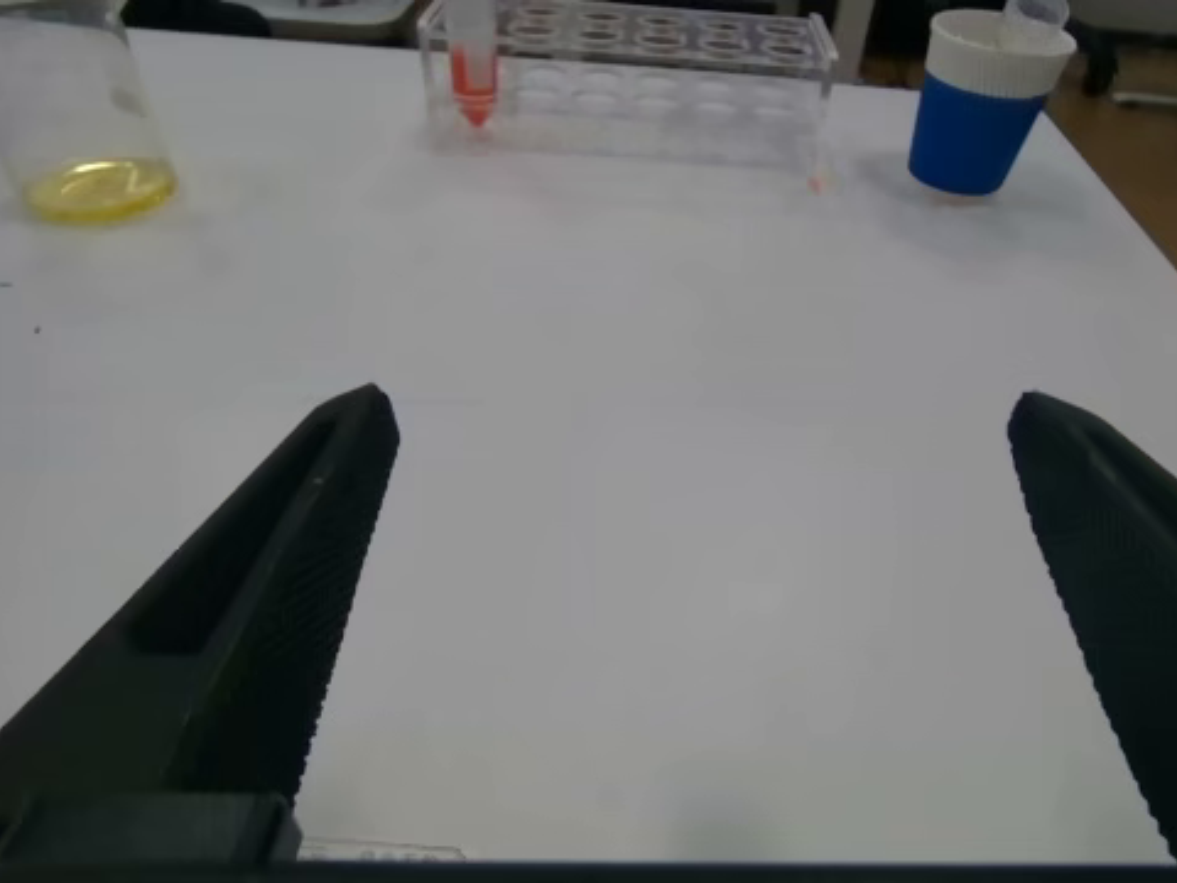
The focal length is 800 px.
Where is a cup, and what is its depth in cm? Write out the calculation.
Position in the image: (989, 84)
Opposite edges: (976, 194), (1001, 49)
Span in pixels = √((1001 - 976)² + (194 - 49)²) = 147 px
True span ≈ 8.3 cm
Distance from the camera = focal length × true span / span in pixels = 800 × 8.3 / 147 = 45.2 cm
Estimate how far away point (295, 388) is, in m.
0.330
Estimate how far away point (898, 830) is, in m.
0.219
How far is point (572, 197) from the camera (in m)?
0.462
